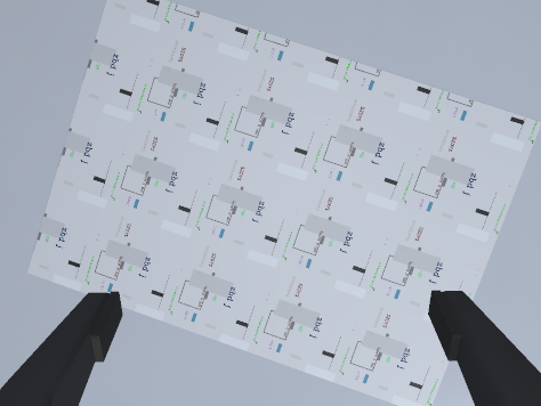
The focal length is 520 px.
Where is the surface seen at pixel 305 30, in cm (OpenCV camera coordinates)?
(2.3, -11.4, 34.1)

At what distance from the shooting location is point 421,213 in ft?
1.14

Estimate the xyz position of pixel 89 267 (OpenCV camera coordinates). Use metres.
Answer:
(-0.127, 0.045, 0.366)

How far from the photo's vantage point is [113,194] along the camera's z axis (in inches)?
14.16

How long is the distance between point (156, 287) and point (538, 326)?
25.9 cm

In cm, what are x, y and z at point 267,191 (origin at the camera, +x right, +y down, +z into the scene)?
(-0.2, -0.8, 35.2)

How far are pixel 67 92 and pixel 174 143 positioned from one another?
8.1cm

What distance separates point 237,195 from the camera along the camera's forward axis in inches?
13.92

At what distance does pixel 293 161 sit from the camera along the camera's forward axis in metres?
0.35

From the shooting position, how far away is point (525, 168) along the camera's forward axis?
0.34m

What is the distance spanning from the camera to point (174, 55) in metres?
0.35

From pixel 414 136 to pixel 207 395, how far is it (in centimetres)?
22.9

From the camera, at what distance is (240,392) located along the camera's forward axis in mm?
367

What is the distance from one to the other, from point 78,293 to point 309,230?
170mm

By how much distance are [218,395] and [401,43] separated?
0.27 m

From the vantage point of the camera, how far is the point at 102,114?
0.35 metres

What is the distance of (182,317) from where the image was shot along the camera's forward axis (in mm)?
364

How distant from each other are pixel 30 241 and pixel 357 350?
0.24 metres
